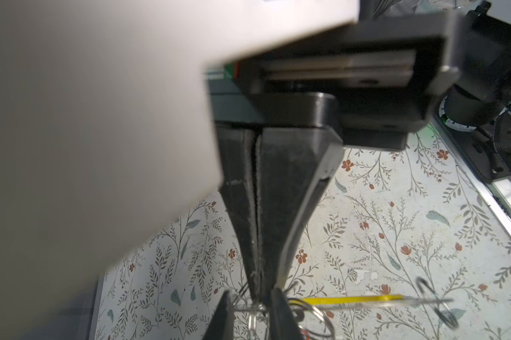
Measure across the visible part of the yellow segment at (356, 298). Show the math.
Real size ~ 12.5 cm
Opposite edges: (306, 301), (403, 297)
Apparent size = sqrt((403 - 306)**2 + (301 - 297)**2) = 97 px
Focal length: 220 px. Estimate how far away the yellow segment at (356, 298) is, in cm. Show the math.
Depth = focal length * real size / apparent size = 220 * 12.5 / 97 = 28.4 cm
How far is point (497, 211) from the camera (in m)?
0.282
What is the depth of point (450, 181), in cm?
31.4
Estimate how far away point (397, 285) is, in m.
0.294
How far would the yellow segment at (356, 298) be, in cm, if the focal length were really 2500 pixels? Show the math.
Depth = focal length * real size / apparent size = 2500 * 12.5 / 97 = 322.2 cm
